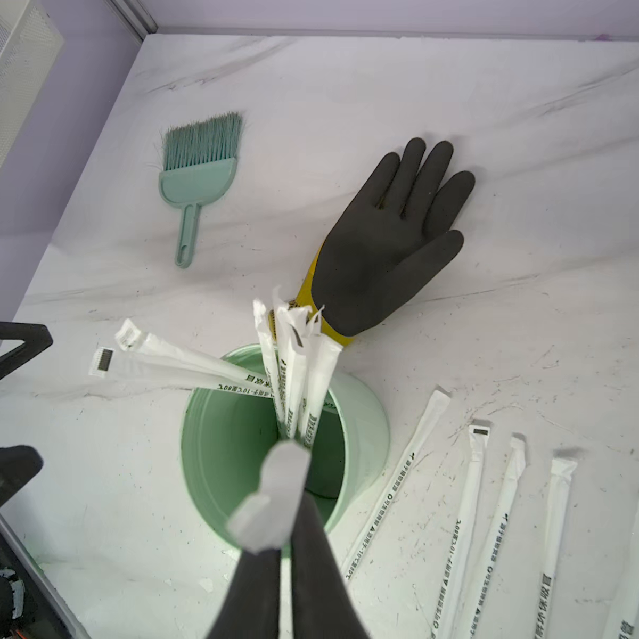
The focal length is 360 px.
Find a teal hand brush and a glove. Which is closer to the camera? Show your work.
Teal hand brush: pixel (201, 145), depth: about 47.6 cm
Glove: pixel (390, 245), depth: about 33.5 cm
Depths: 33.5 < 47.6
Answer: glove
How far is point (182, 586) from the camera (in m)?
0.358
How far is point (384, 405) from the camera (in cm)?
32.3
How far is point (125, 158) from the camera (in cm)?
54.8
